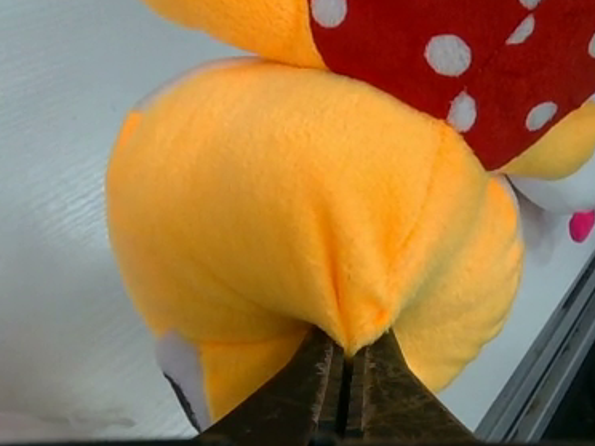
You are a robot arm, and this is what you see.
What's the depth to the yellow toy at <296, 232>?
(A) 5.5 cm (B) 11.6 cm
B
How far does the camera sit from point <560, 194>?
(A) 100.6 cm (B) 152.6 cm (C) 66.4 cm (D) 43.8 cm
D
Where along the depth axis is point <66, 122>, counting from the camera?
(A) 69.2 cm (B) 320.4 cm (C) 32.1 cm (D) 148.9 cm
C
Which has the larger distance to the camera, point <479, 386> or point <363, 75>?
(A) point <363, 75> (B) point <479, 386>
B
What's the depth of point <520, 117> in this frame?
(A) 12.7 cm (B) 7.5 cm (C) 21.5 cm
A
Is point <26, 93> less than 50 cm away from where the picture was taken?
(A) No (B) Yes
B
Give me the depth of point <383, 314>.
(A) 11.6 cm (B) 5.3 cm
A
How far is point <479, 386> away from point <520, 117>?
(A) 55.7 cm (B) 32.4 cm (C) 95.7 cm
B
